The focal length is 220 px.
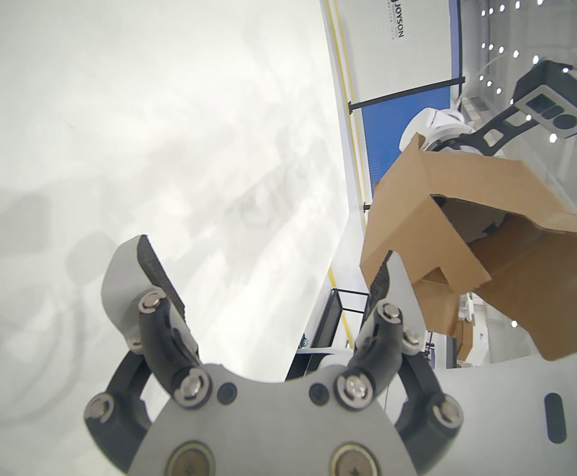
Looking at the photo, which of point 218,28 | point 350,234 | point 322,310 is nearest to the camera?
point 218,28

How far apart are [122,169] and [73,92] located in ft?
0.17

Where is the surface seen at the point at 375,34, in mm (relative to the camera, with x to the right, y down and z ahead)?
(1040, -2153, 2092)

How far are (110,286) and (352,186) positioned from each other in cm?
311.5

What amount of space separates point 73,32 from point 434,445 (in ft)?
0.86

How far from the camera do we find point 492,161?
0.16 meters

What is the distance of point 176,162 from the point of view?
18.9 centimetres

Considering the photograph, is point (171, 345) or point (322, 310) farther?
point (322, 310)

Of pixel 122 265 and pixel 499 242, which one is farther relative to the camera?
pixel 499 242

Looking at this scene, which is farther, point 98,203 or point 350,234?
point 350,234

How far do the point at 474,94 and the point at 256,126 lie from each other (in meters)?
7.29

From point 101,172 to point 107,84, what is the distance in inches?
2.44

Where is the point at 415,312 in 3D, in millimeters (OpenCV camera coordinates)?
(58, 29, 87)

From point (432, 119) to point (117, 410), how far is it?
16.99 inches

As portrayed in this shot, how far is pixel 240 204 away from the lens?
26.5 centimetres

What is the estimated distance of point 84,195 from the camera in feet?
0.44

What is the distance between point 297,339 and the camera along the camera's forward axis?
44.2cm

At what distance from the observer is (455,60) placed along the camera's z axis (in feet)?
6.33

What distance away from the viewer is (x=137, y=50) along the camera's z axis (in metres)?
0.15

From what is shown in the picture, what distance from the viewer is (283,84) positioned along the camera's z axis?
331 millimetres

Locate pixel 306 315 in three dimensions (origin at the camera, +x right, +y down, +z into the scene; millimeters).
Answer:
(67, 161, 474)

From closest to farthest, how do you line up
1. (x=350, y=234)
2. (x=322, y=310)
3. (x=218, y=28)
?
(x=218, y=28) → (x=322, y=310) → (x=350, y=234)

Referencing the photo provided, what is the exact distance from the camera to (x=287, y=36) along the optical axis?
0.33 meters
